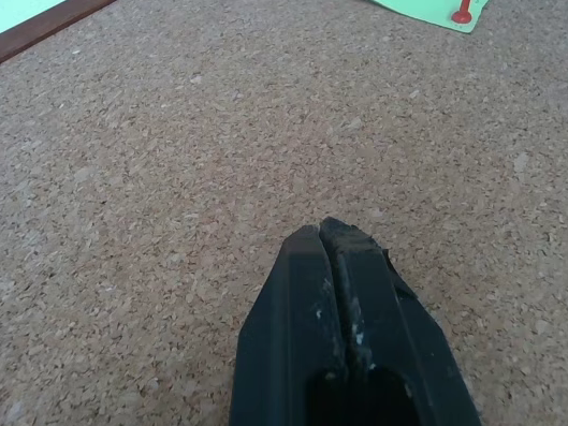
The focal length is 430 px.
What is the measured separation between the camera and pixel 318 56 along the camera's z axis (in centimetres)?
15.6

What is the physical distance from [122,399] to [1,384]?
0.03 metres

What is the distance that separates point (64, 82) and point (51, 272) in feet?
0.28

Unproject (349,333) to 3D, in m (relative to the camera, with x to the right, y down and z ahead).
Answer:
(0.010, 0.018, 0.063)

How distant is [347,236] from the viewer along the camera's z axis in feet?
0.29

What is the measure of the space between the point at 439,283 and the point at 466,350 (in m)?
0.02

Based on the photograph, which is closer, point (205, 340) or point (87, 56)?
point (205, 340)

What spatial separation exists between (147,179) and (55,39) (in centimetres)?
10.1

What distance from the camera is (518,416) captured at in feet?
0.27

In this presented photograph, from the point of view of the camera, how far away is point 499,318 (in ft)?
0.31

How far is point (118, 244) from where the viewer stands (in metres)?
0.11

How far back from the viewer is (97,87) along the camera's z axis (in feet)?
0.51

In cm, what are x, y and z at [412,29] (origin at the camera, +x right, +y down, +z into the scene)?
(5.1, -7.3, 16.3)

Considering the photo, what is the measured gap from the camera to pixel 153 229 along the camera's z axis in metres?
0.12

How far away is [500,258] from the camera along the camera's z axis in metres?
0.10

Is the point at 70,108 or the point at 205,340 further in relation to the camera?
the point at 70,108

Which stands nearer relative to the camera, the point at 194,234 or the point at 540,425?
the point at 540,425

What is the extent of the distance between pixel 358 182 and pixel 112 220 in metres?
0.07

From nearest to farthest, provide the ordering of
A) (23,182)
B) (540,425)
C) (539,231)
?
1. (540,425)
2. (539,231)
3. (23,182)

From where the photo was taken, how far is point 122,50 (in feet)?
0.55

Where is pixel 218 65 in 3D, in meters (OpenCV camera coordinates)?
(-0.024, -0.055, 0.157)

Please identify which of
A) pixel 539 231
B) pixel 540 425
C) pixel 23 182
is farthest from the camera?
pixel 23 182

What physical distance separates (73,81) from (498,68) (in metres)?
0.16
